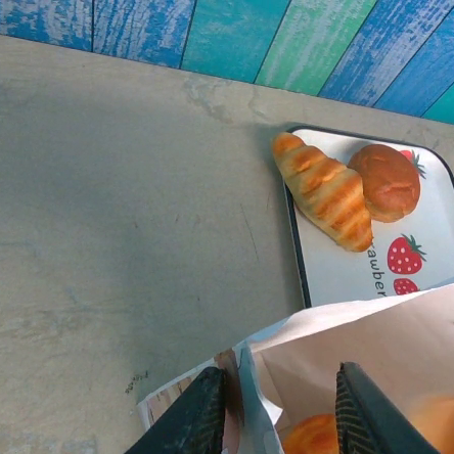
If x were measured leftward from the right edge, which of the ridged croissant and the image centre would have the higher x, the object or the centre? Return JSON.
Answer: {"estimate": "the centre"}
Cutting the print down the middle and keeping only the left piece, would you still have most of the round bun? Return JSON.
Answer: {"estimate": "no"}
